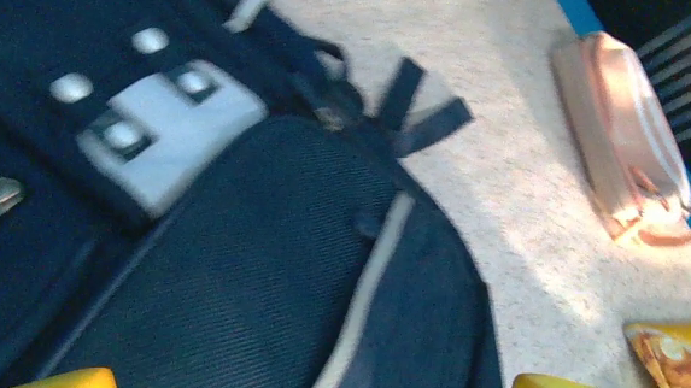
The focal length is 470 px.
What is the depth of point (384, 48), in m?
0.419
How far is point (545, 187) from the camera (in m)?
0.437
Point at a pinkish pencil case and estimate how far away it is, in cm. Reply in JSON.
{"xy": [630, 142], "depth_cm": 46.4}
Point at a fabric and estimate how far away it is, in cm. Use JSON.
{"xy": [257, 299], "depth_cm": 21.4}
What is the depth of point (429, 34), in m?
0.449
